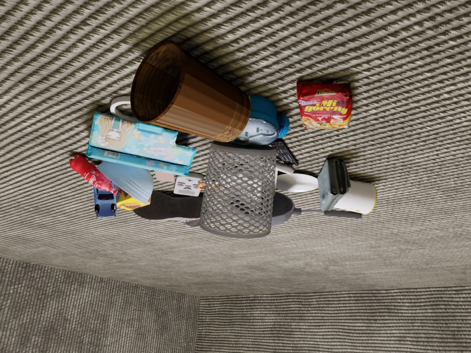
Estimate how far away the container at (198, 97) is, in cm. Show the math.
Endpoints: (138, 65), (238, 136)
Real span ≈ 20.4 cm
Span in pixels = sqrt((238 - 138)^2 + (136 - 65)^2) = 123 px
Focal length ≈ 450 px
Distance = focal length * real span / span in pixels = 450 * 20.4 / 123 = 74.6 cm
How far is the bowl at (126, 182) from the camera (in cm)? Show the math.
Endpoints: (99, 164), (150, 197)
Real span ≈ 15.1 cm
Span in pixels = sqrt((150 - 99)^2 + (197 - 164)^2) = 61 px
Distance = focal length * real span / span in pixels = 450 * 15.1 / 61 = 111.4 cm
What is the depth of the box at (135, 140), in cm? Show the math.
Endpoints: (90, 134), (194, 156)
Real span ≈ 23.5 cm
Span in pixels = sqrt((194 - 90)^2 + (156 - 134)^2) = 106 px
Distance = focal length * real span / span in pixels = 450 * 23.5 / 106 = 99.8 cm
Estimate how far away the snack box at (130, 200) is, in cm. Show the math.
Endpoints: (117, 196), (150, 203)
Real span ≈ 9.3 cm
Span in pixels = sqrt((150 - 117)^2 + (203 - 196)^2) = 34 px
Distance = focal length * real span / span in pixels = 450 * 9.3 / 34 = 123.1 cm
